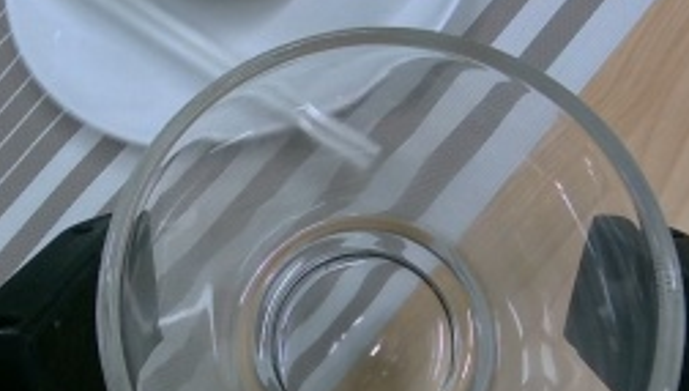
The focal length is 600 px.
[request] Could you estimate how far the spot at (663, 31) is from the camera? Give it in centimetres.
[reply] 22.5 centimetres
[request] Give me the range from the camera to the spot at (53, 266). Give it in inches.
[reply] 3.1 inches
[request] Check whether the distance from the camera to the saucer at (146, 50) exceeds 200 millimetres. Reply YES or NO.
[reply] YES
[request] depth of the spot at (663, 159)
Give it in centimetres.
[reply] 21.0 centimetres
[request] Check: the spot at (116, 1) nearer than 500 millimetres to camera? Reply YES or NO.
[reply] YES
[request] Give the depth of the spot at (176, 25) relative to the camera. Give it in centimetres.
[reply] 23.0 centimetres
